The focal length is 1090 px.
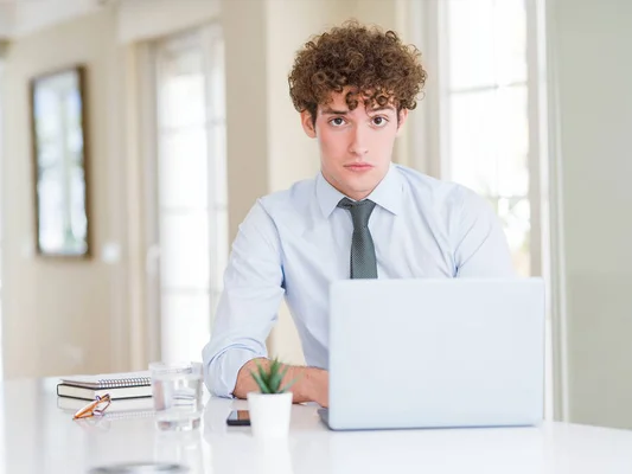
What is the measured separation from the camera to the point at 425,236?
254 centimetres

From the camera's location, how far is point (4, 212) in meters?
7.73

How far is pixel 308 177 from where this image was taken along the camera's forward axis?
451 cm

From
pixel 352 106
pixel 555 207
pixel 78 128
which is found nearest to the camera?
pixel 352 106

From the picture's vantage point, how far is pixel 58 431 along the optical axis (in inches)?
74.0

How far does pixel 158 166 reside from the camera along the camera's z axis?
19.9ft

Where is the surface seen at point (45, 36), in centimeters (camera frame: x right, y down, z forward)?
(-176, -131, 709)

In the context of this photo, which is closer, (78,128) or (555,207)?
(555,207)

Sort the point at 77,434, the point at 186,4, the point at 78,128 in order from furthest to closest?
the point at 78,128 → the point at 186,4 → the point at 77,434

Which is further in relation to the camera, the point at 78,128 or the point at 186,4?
the point at 78,128

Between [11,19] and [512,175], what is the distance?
4.61 meters

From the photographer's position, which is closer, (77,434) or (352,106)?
(77,434)

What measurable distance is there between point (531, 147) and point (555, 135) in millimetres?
292

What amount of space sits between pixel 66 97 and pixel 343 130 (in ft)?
15.6

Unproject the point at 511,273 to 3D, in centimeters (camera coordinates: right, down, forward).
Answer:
(43, 8, 238)

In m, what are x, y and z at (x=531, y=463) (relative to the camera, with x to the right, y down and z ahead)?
(0.30, 0.32, 1.53)

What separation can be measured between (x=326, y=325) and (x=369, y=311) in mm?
777

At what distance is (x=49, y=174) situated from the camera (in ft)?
23.3

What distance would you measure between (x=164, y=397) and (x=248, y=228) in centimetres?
76

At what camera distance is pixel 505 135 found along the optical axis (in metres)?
4.04

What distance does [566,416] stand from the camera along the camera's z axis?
3578 millimetres

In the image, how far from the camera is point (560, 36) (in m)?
3.58

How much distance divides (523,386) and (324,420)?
1.13 feet
